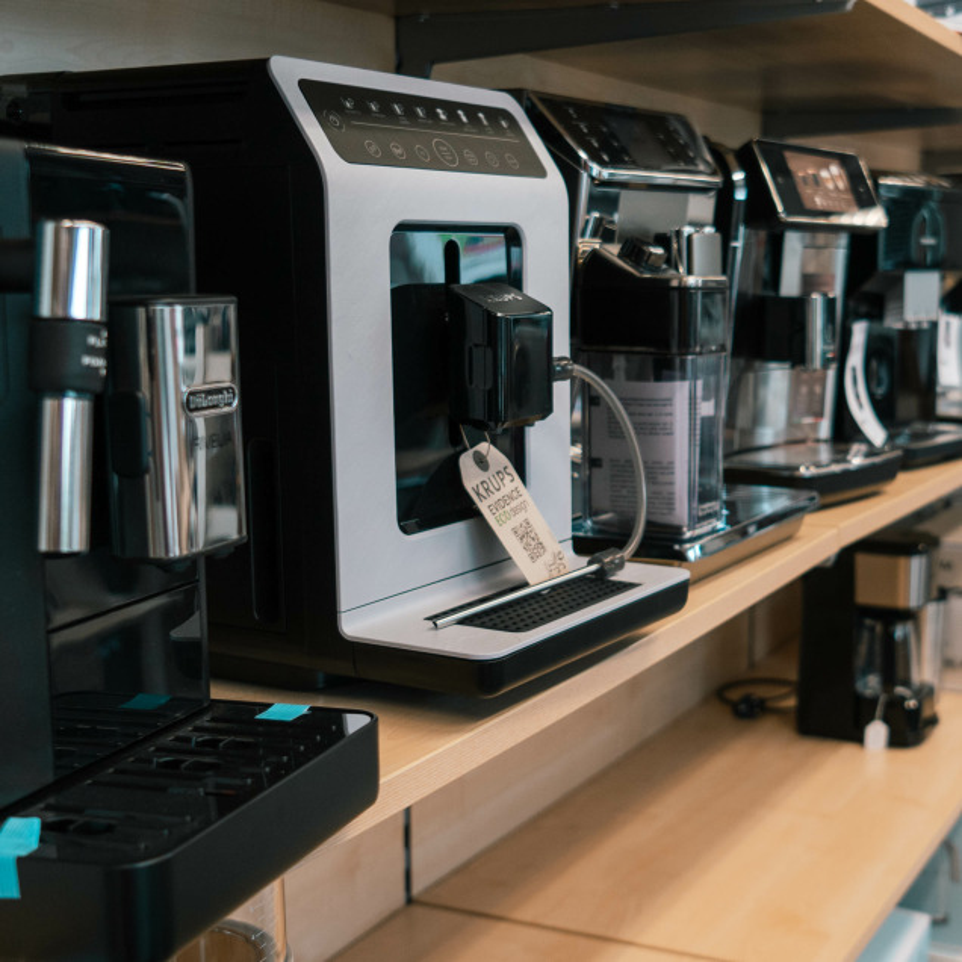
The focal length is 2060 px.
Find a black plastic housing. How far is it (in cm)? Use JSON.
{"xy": [499, 357], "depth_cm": 125.4}
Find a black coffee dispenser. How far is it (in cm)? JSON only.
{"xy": [870, 642], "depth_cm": 238.0}
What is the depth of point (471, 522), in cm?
133.4
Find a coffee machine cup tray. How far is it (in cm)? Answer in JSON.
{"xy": [723, 539], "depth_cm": 159.2}
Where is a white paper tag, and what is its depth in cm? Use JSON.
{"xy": [512, 513], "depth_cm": 134.8}
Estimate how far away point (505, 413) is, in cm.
126.3
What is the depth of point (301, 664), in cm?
124.4
